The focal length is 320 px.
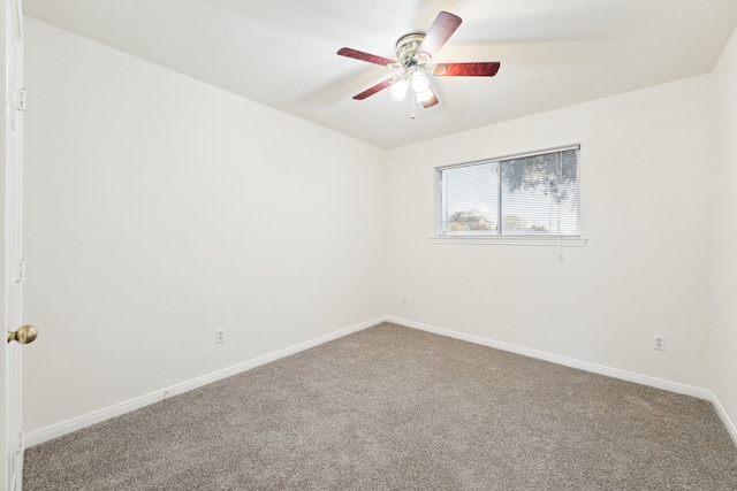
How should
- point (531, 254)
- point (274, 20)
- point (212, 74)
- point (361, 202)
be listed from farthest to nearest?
point (361, 202)
point (531, 254)
point (212, 74)
point (274, 20)

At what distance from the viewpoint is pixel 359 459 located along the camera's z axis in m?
1.68

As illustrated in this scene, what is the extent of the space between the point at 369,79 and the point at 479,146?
1564mm

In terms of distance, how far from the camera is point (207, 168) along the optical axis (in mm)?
2498

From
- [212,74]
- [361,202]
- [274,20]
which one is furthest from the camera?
[361,202]

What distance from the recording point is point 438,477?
155 cm

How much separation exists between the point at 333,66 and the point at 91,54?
4.83ft

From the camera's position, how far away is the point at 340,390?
2410 millimetres

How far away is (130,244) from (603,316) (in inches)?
144

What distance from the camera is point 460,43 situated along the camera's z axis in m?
1.94

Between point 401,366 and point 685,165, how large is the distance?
2.68m

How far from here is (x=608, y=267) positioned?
2.66 meters

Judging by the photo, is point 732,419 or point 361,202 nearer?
point 732,419

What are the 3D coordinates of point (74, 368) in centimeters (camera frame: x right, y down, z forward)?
(-176, 74, 191)

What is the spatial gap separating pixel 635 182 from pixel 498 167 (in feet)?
3.83

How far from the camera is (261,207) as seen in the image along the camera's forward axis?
2.87m

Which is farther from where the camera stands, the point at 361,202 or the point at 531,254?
the point at 361,202

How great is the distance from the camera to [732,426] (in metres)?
1.83

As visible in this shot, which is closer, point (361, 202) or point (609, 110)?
point (609, 110)

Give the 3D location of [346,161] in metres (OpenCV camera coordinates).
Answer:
(-0.26, -0.97, 3.69)

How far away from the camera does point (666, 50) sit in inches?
78.5

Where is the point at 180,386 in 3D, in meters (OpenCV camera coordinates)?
(-1.39, 1.04, 2.35)

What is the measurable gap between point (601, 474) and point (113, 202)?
315cm
